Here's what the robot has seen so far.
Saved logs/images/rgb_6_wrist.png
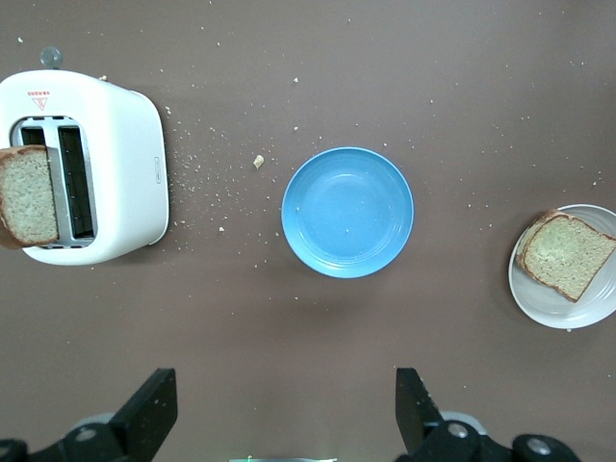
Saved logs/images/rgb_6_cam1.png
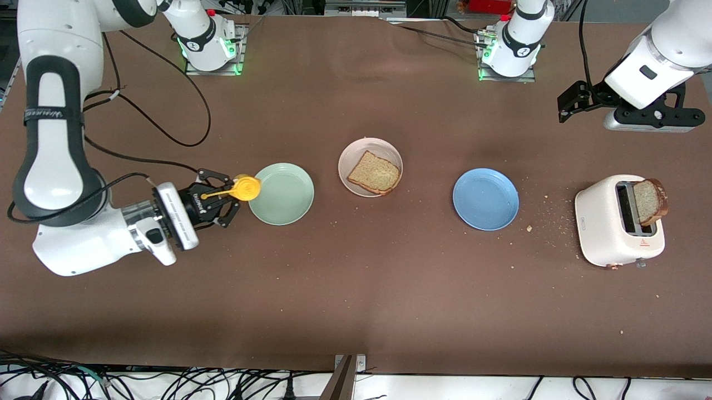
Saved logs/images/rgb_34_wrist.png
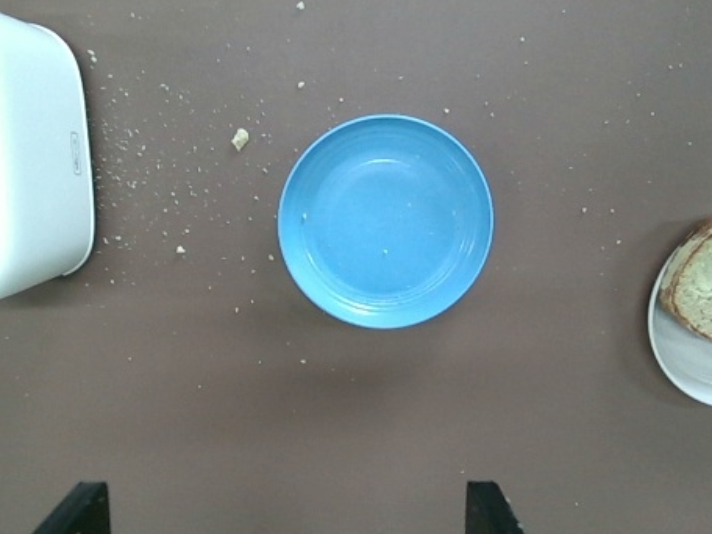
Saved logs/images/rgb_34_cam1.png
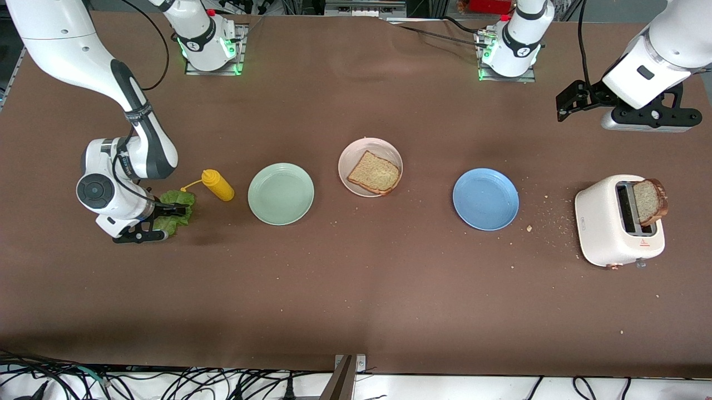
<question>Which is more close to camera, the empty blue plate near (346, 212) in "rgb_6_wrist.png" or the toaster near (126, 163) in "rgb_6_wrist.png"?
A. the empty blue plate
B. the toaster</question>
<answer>B. the toaster</answer>
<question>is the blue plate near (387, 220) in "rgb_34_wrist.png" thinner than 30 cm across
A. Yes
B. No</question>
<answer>A. Yes</answer>
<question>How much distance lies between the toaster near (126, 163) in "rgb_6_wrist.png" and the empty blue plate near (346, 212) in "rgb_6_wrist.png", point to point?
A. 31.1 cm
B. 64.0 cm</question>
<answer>A. 31.1 cm</answer>
